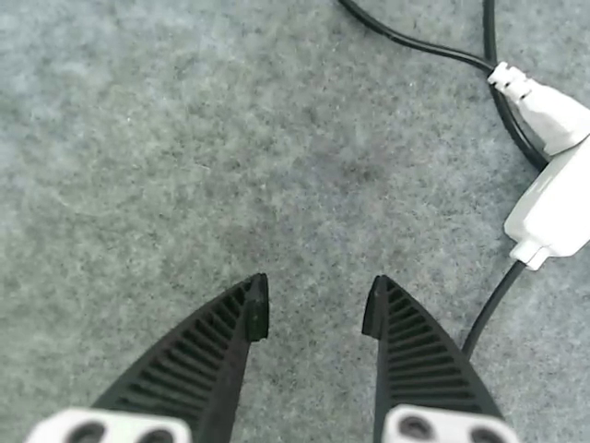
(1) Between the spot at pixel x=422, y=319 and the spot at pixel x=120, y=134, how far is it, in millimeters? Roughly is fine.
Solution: 108 millimeters
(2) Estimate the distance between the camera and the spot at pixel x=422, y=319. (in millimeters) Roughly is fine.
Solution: 107 millimeters
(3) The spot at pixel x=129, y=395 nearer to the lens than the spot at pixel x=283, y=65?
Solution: Yes
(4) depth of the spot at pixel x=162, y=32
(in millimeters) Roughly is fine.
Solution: 142 millimeters
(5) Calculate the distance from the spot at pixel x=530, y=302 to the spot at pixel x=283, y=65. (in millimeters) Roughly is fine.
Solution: 124 millimeters
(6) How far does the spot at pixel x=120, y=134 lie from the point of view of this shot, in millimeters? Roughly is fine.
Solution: 136 millimeters
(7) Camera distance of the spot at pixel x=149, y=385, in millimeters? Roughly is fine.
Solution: 83 millimeters
